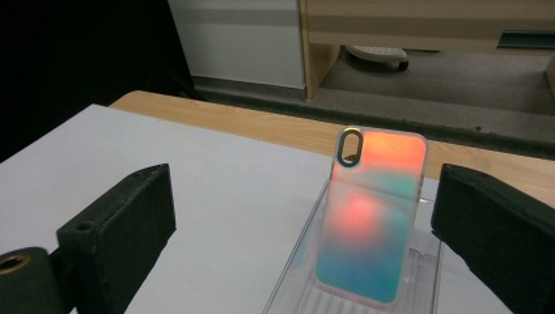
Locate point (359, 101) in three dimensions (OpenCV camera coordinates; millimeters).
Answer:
(452, -302, 1559)

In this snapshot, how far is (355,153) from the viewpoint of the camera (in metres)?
0.245

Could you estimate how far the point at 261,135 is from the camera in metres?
0.475

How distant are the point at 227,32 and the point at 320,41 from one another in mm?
515

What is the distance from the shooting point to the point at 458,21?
1077 mm

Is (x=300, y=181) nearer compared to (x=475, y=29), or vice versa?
(x=300, y=181)

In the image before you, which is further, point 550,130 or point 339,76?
point 339,76

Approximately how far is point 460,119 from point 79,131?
1.490 metres

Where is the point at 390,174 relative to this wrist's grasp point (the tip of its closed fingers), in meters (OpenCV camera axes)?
(0.084, 0.008, 0.119)

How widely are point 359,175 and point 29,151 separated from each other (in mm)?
568

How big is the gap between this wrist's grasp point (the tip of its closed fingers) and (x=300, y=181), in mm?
251

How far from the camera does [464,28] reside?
1.083 m

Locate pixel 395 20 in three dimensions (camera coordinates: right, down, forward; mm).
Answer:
(493, -565, 1171)

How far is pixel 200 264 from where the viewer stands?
0.295 metres

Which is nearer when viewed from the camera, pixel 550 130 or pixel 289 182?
pixel 289 182

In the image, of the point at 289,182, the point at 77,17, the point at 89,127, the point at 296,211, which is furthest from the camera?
the point at 77,17

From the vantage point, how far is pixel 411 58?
5.985ft

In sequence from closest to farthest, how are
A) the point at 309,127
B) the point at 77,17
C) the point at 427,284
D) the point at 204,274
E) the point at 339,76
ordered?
the point at 427,284 → the point at 204,274 → the point at 309,127 → the point at 77,17 → the point at 339,76

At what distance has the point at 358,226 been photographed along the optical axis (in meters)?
0.240

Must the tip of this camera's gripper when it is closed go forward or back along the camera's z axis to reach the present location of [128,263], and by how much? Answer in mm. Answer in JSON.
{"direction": "back", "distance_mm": 44}

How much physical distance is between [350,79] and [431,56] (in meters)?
0.565

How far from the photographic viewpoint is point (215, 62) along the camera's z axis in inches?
67.64

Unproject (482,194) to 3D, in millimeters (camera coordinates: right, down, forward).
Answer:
(54, 10, 74)

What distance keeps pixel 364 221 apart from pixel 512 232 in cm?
17.6

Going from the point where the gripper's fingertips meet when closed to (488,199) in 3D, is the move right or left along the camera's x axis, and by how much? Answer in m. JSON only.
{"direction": "right", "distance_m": 0.046}

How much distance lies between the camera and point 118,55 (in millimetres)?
1363

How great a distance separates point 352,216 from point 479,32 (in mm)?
1206
